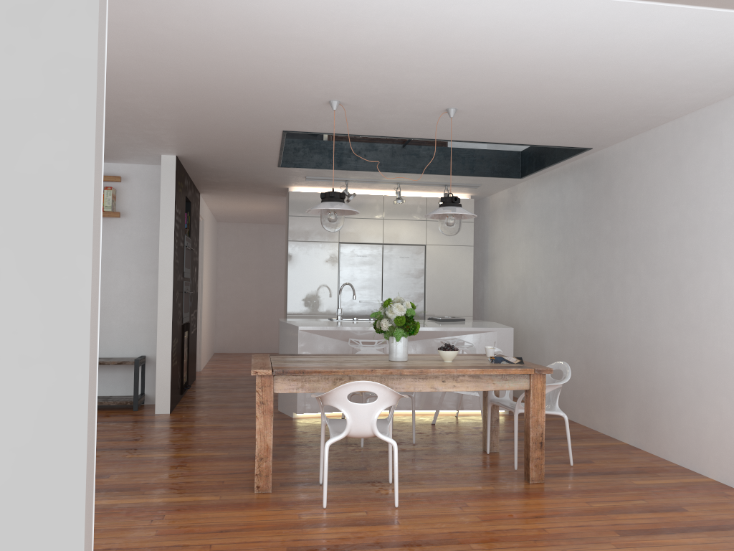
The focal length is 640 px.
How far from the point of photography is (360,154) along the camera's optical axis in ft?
22.3

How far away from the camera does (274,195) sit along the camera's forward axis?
8.70 meters

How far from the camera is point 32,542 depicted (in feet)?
5.94

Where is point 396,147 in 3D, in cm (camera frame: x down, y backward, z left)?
(-138, -688, -31)

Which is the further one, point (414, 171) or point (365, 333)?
point (414, 171)

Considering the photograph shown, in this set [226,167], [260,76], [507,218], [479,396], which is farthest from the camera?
[507,218]

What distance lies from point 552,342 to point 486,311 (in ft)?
6.45

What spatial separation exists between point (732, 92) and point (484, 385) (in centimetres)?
244

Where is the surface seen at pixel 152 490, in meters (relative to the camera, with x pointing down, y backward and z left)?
(1.28, -3.80, 1.28)

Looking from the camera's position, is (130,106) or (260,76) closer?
(260,76)

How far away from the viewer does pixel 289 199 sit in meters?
7.89

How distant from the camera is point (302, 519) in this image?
335 cm

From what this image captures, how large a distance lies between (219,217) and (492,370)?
27.2 ft

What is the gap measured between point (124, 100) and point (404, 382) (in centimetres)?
272

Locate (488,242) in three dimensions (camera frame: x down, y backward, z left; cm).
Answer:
(-43, -846, -162)

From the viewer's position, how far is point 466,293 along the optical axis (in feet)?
27.0

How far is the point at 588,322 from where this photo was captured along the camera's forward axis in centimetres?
585

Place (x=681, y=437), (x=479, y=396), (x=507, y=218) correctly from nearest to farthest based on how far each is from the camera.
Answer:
(x=681, y=437) → (x=479, y=396) → (x=507, y=218)

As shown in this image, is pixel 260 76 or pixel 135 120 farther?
pixel 135 120

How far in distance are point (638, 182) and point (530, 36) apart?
93.9 inches

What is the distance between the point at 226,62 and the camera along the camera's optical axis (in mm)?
3643

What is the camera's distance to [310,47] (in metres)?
3.41

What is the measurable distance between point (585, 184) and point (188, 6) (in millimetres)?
4187
